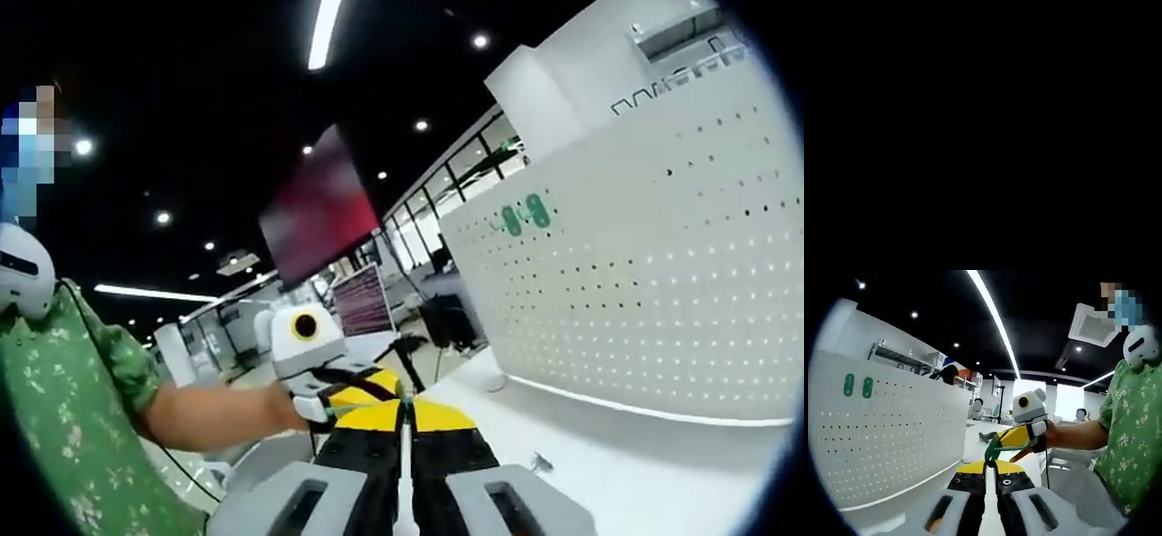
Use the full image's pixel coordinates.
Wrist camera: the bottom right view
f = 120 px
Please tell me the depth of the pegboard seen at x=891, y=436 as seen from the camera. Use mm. 217
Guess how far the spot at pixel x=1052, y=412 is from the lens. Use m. 4.937
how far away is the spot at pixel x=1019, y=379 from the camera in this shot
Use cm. 583.1
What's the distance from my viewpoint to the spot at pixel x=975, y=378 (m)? 5.062
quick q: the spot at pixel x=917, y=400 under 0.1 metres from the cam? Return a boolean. False
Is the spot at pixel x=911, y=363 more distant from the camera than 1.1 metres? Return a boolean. True
